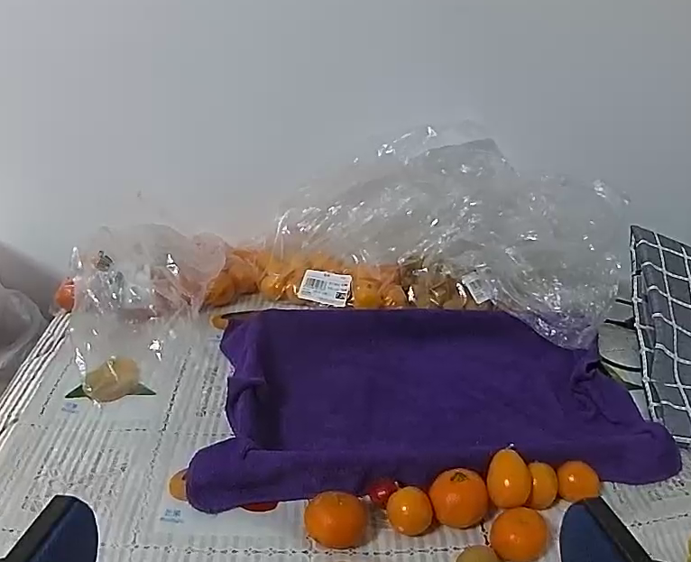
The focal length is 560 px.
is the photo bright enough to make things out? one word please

yes

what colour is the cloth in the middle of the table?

purple

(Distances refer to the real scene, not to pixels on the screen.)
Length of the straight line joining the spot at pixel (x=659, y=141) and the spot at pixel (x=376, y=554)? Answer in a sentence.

I'd say 65.7cm.

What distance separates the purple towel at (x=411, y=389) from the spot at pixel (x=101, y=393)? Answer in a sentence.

That's roughly 28.7cm.

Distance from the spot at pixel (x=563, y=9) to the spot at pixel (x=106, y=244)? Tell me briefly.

Close to 60.8cm.

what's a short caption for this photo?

fruit and bags around a draped towel

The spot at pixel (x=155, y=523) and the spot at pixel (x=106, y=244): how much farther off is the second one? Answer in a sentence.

It's 23.0cm deeper.

